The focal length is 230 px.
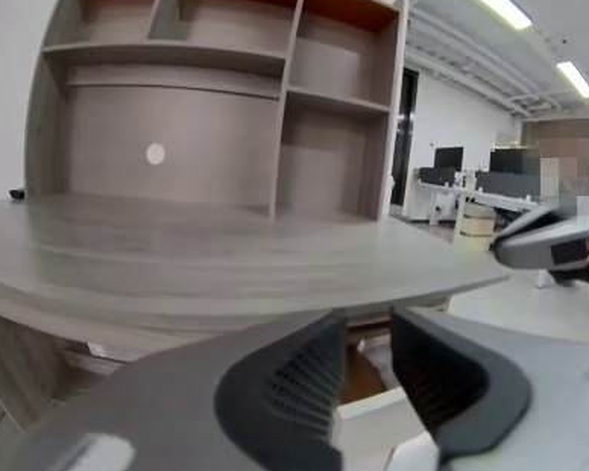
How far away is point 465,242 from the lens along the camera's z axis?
7.532ft

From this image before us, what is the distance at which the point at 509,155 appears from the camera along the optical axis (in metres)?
1.53

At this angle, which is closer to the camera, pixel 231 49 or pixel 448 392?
pixel 448 392

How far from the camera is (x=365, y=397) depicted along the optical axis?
22.8 centimetres

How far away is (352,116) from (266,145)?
23.6cm

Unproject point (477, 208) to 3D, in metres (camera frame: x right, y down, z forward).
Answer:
(2.138, -0.258, 2.131)

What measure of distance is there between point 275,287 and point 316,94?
39.1 centimetres

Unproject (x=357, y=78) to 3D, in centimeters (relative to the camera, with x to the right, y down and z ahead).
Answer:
(15.3, -42.9, 51.7)

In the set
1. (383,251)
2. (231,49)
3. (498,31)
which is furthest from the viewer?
(498,31)

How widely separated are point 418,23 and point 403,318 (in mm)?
3097

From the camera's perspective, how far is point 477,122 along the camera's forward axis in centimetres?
291.6

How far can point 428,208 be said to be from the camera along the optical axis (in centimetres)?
341.1

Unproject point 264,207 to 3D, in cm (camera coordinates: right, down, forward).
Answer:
(-7.4, -6.8, 57.8)

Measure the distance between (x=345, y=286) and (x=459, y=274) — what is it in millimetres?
155

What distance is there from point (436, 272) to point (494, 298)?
1.76m

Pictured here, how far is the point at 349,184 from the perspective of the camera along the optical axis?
610mm

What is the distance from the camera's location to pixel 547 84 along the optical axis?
168.5 cm

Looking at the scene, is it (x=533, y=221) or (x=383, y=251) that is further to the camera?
(x=383, y=251)

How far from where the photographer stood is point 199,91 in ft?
1.62

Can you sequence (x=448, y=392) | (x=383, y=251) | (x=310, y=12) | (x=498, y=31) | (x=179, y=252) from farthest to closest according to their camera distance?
(x=498, y=31), (x=310, y=12), (x=383, y=251), (x=179, y=252), (x=448, y=392)

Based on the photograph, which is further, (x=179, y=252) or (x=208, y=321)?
(x=179, y=252)

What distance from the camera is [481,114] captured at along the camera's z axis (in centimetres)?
287.0

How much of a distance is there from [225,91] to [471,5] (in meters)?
2.82
